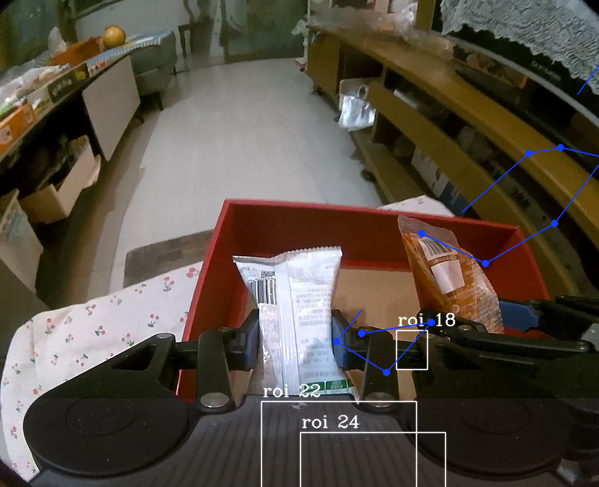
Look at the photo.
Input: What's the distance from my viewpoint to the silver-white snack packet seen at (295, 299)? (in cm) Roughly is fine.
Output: 14
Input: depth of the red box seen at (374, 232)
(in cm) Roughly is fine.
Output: 24
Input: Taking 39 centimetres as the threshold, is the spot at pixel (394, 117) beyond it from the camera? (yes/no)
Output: yes
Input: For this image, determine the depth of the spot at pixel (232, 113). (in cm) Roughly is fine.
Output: 114
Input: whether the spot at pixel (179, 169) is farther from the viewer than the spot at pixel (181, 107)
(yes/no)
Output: no
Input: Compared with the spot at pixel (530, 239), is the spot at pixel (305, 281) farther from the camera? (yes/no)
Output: no
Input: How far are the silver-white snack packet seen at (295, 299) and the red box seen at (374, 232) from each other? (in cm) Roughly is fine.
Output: 13
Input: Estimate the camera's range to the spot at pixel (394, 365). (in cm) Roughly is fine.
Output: 8
